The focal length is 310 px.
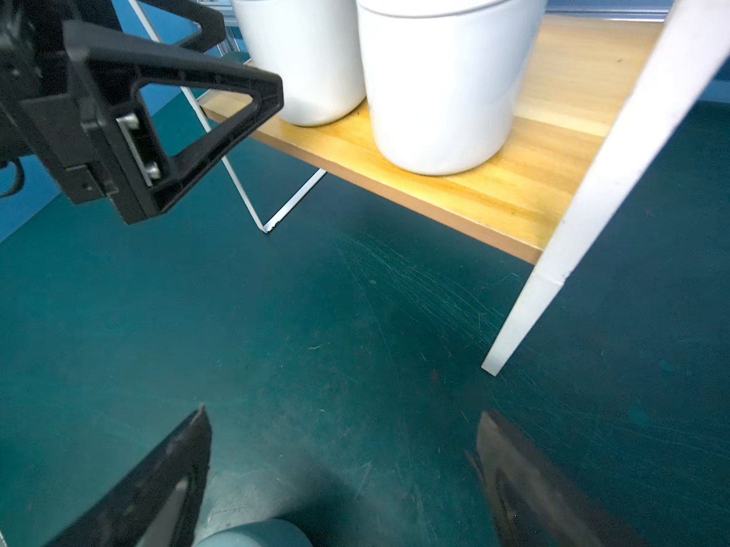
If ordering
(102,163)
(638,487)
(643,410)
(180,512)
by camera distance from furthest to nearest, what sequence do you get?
(643,410) > (638,487) > (102,163) > (180,512)

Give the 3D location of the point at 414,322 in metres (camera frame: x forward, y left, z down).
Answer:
(0.305, -0.046, 0.043)

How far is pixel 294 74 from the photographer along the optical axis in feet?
0.585

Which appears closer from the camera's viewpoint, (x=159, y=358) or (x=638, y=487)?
(x=638, y=487)

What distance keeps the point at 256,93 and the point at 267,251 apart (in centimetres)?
24.9

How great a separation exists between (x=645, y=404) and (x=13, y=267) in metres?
0.756

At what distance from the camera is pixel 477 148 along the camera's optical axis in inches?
6.20

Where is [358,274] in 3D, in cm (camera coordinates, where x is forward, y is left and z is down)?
(33.8, 0.9, 0.0)

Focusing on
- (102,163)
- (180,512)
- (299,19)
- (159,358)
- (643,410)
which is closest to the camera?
(180,512)

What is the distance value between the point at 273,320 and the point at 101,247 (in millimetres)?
306

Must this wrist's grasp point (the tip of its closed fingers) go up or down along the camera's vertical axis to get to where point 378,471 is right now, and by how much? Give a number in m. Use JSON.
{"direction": "down", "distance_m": 0.096}

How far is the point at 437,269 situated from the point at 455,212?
17.6cm

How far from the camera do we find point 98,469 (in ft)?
0.859

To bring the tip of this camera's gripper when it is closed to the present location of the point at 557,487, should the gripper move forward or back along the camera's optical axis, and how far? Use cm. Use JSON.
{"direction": "back", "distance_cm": 2.6}

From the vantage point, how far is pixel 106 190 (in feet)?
0.385

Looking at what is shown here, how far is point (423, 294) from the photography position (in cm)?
31.8

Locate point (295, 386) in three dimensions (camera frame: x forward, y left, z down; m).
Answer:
(0.284, 0.066, 0.097)

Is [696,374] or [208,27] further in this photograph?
[696,374]

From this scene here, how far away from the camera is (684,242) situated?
12.45 inches

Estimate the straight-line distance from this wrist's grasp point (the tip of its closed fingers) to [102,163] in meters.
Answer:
0.130

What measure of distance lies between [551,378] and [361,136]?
23.4 centimetres

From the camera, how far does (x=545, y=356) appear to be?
27.8 cm

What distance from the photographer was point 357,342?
0.299m

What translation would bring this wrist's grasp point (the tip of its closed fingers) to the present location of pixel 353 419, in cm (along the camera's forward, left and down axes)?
(16.9, 0.2, 6.8)

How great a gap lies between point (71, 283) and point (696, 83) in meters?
0.563

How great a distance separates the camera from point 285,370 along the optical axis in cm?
29.2

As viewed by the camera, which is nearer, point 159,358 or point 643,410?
point 643,410
